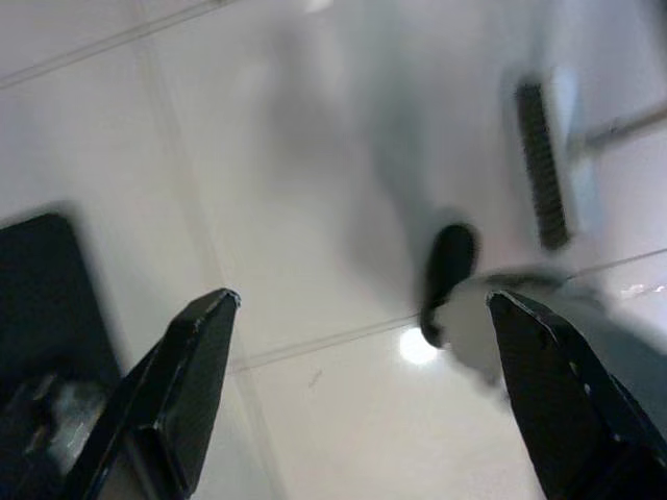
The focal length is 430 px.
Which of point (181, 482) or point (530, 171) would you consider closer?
point (181, 482)

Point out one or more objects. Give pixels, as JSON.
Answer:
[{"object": "pale tile floor", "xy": [312, 418]}]

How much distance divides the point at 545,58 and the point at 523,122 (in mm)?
95

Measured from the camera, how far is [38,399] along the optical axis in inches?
25.12

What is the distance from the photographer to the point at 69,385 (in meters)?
0.657

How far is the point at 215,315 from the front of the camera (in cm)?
9.4

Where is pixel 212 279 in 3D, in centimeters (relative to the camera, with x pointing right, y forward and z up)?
(-19.4, 66.8, -4.9)

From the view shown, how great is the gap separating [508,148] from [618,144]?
151 mm

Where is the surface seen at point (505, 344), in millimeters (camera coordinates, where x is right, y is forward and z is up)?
(43, 105, -24)

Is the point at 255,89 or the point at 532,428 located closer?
the point at 532,428

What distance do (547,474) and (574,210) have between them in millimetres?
608

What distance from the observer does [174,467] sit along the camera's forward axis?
0.234 feet

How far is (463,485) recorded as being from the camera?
0.653 m

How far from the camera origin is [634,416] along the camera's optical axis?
0.068 m

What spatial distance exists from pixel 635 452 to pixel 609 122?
661 millimetres

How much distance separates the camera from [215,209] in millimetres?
663

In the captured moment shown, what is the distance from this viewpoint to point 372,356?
658mm
